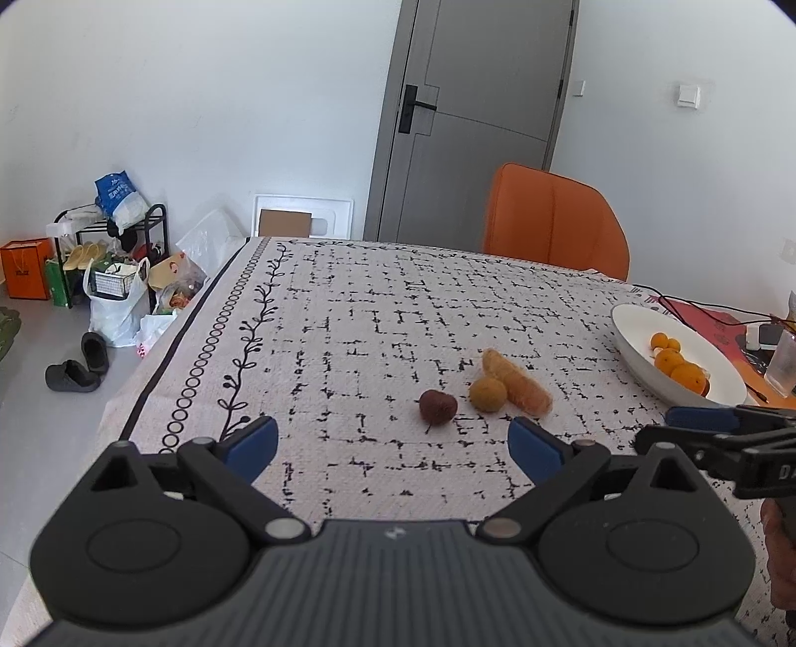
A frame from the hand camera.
Q: Reading the photo right to left like a line of Arabic text, do you come to the peeled citrus segment before or after the photo's centre?
A: before B: after
A: A
Q: Would turning the camera left reduce the error in centring the peeled citrus segment?
A: no B: yes
A: A
